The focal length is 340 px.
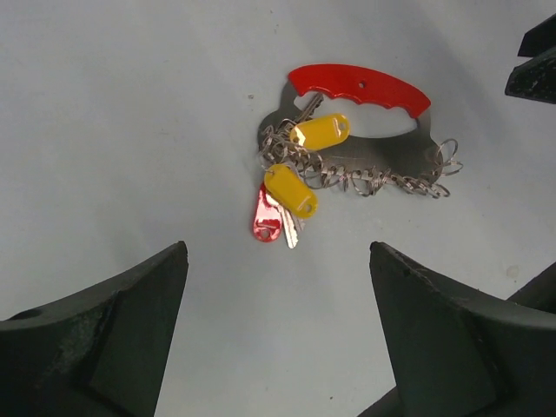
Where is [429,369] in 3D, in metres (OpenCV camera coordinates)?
(0.040, 0.043, 0.091)

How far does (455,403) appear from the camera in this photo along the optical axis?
0.260 feet

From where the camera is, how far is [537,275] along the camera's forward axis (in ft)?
0.946

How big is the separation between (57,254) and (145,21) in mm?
180

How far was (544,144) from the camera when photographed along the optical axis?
296mm

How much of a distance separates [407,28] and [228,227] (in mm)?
223

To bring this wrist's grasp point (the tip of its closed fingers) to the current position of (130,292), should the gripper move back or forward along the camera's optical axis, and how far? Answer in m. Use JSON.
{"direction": "back", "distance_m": 0.055}

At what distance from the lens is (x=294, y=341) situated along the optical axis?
252mm

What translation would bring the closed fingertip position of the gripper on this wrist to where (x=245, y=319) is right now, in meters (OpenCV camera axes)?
(-0.024, 0.061, 0.098)

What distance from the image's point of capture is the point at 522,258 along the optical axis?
0.286 m

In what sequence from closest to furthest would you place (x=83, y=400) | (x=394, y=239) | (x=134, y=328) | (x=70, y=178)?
(x=83, y=400)
(x=134, y=328)
(x=70, y=178)
(x=394, y=239)

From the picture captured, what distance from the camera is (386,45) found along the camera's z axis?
27.9 centimetres

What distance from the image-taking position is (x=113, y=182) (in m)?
0.240

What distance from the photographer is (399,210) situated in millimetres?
272

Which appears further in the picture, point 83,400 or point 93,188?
point 93,188

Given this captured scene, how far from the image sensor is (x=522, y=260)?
0.939 ft

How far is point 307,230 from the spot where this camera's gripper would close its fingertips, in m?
0.112

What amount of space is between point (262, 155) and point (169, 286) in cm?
15.1

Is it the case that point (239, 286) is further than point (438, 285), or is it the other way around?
point (239, 286)

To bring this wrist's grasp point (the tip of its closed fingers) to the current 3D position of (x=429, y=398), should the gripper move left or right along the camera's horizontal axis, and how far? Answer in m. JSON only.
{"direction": "right", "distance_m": 0.042}

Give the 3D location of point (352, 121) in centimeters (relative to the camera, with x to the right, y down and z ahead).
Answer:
(5.7, -7.2, 27.0)

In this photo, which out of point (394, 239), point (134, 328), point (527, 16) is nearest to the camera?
point (134, 328)

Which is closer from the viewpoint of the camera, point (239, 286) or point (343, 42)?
point (239, 286)

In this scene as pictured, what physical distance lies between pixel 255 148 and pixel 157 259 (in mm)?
152

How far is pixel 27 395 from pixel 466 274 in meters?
0.295

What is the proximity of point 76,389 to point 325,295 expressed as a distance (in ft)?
0.669

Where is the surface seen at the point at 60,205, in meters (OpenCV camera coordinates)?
(-0.153, -0.004, 0.234)
